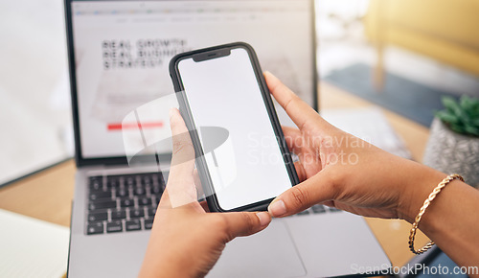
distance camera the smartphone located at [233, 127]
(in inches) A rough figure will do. 20 inches.
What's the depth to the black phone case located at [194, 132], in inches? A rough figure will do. 19 inches.
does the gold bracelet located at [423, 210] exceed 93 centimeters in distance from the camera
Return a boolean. False
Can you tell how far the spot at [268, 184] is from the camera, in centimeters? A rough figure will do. 50 centimeters.
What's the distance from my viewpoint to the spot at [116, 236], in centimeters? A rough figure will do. 54 centimeters.
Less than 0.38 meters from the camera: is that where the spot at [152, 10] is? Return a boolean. False
